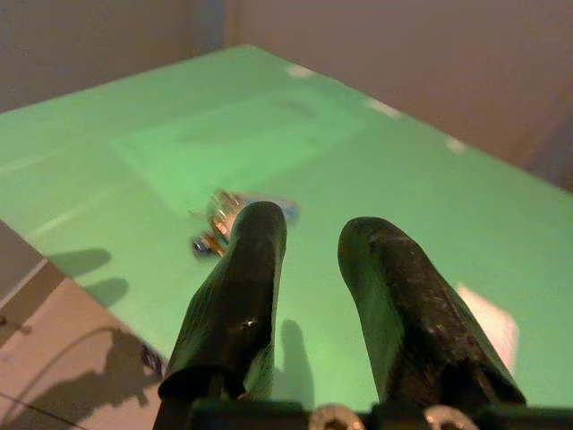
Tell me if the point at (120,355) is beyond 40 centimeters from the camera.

yes

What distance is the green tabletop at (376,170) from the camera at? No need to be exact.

about 41 centimeters

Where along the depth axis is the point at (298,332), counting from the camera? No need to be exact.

about 24 centimeters

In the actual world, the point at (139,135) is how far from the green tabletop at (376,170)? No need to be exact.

about 25 centimeters

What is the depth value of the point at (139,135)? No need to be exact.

about 36 centimeters

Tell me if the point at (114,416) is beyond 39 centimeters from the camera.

yes

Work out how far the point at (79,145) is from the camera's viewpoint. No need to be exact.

about 33 centimeters

